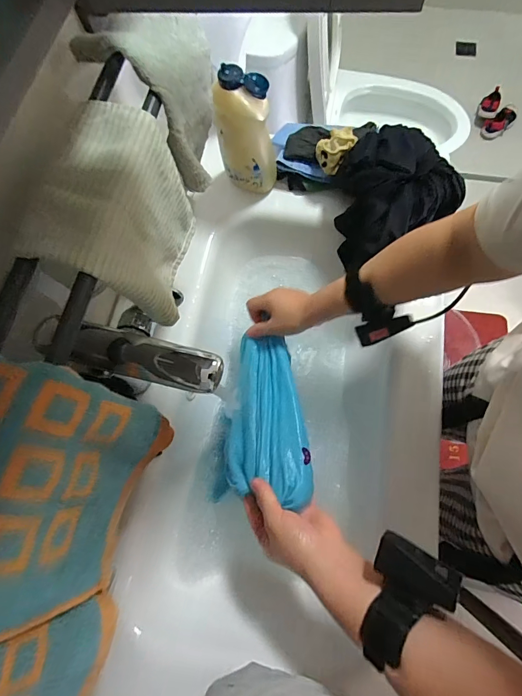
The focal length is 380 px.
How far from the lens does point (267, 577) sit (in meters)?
0.527

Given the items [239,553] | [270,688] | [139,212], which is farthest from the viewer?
[239,553]

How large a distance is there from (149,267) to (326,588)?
0.349 meters

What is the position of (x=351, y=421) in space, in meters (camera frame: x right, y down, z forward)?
(0.143, 0.108, 0.597)

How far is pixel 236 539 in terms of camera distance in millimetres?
554

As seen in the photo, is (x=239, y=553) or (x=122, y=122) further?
(x=239, y=553)

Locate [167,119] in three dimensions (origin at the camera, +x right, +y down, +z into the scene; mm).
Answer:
(-89, -224, 356)

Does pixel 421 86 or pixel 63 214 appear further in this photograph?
pixel 421 86

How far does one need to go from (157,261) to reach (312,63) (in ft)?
2.427

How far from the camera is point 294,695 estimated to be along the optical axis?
38.4 centimetres

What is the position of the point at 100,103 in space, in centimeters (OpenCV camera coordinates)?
(-14.3, -22.2, 33.3)

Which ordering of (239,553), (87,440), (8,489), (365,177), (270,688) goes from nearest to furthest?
(8,489)
(87,440)
(270,688)
(365,177)
(239,553)

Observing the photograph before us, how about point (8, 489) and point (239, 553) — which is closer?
point (8, 489)

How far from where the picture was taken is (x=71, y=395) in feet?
0.920

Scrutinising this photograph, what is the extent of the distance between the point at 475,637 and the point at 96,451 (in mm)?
333

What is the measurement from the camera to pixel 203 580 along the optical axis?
0.523m

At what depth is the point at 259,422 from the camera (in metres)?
0.505

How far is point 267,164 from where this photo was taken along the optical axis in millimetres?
532

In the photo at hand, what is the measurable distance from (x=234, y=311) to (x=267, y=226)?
153mm

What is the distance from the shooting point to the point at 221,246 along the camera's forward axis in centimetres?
61.0

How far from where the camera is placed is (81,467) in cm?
29.9

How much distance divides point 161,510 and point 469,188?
142.6 centimetres

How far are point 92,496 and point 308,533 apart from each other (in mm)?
215
